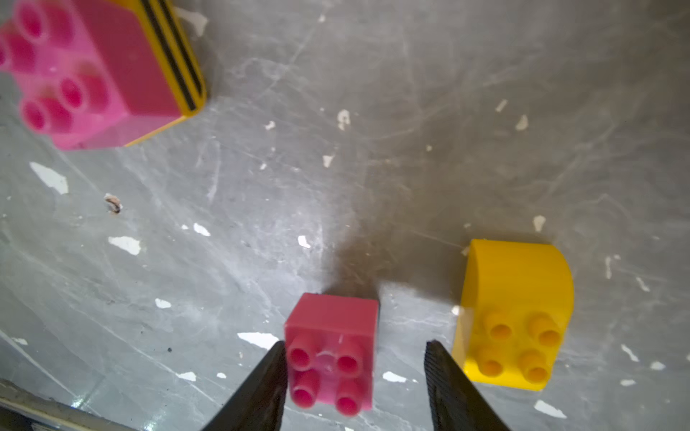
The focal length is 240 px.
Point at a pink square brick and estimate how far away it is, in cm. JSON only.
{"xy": [331, 324], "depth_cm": 9.1}
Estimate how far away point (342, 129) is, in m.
0.100
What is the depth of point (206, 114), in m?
0.107
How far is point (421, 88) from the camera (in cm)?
9.1
